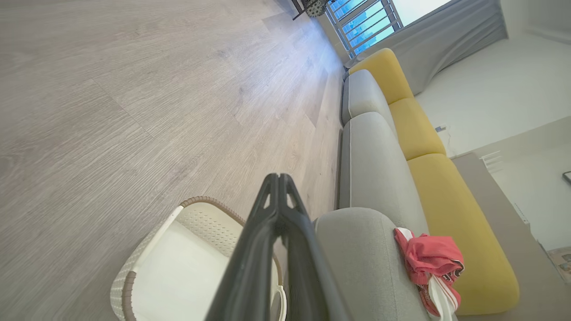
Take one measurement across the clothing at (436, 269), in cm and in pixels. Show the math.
Real span ≈ 14.0 cm
Opposite edges: (410, 279), (463, 260)
Apparent span = sqrt((463 - 410)^2 + (279 - 260)^2) = 56 px
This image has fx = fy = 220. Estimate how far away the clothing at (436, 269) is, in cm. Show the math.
Depth = focal length * real span / apparent span = 220 * 14.0 / 56 = 55.0 cm
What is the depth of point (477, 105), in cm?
227.1
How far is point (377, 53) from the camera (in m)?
2.721
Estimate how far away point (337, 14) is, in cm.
335.6
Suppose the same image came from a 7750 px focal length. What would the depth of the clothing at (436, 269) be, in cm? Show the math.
Depth = focal length * real span / apparent span = 7750 * 14.0 / 56 = 1937.5 cm
